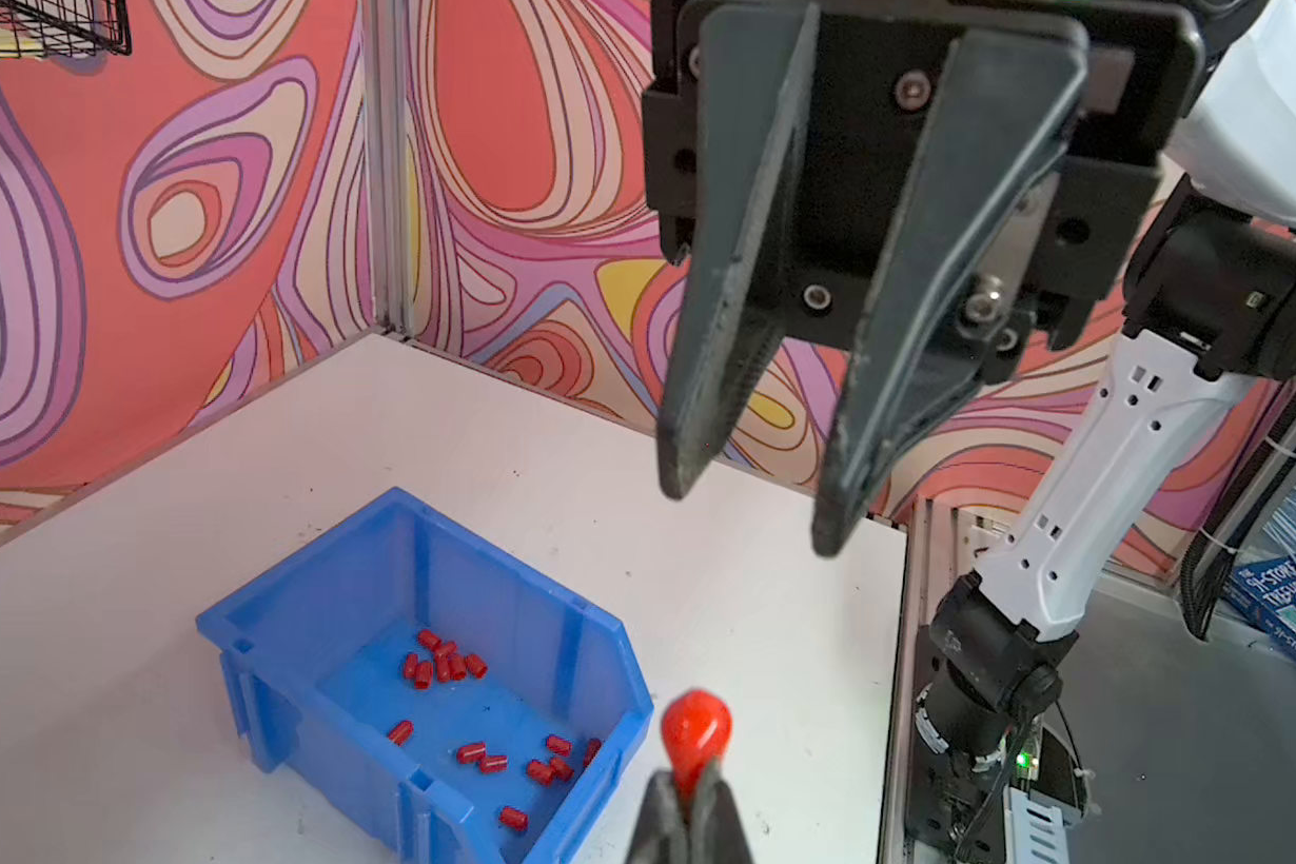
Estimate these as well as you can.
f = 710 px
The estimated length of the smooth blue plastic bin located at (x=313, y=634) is 256 mm.
